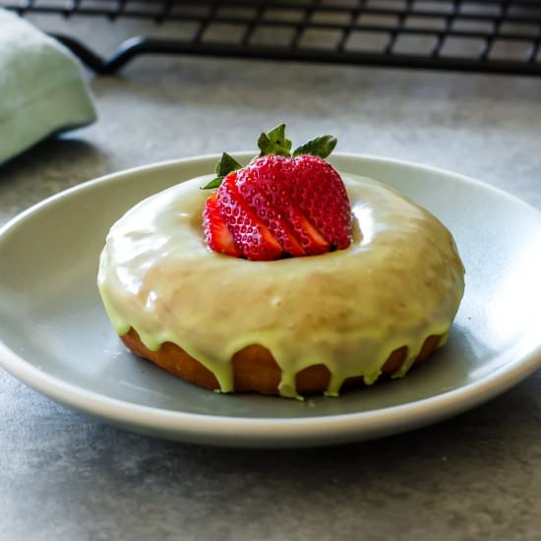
Along the viewing direction, how far away is the sliced strawberry located at x=283, y=201?
=> The sliced strawberry located at x=283, y=201 appears at a camera distance of 38.0 cm.
Can I get the width of the sliced strawberry located at x=283, y=201?
=> From the image, the width of the sliced strawberry located at x=283, y=201 is estimated at 3.6 cm.
Before I go further, how long is the glazed donut located at x=281, y=296?
=> Tip to tip, the glazed donut located at x=281, y=296 measures about 8.9 cm.
Checking: how far is the glazed donut located at x=281, y=296 from my camera right now?
=> The glazed donut located at x=281, y=296 has a depth from the camera of 35.7 cm.
